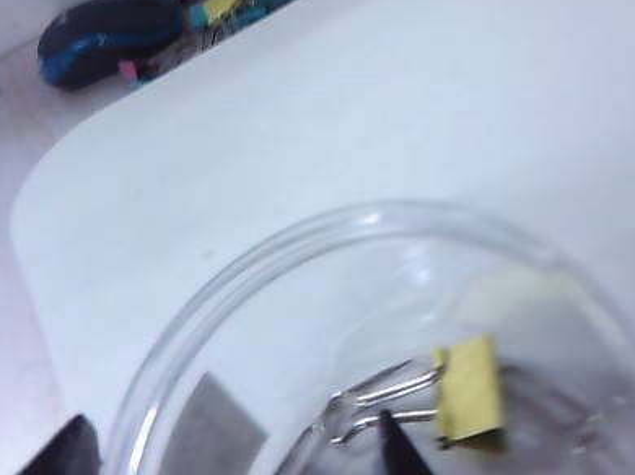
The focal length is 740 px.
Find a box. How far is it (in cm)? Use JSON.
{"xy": [249, 267], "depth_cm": 16.4}
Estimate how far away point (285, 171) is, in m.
0.275
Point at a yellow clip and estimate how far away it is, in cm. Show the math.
Position in the image: (471, 389)
Edge pixels: (468, 339), (471, 438)
Size in pixels = √((471 - 468)² + (438 - 339)²) = 99 px
Actual size ≈ 2.5 cm
Distance = focal length × actual size / size in pixels = 740 × 2.5 / 99 = 18.7 cm
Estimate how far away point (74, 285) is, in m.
0.275
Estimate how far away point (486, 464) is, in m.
0.178
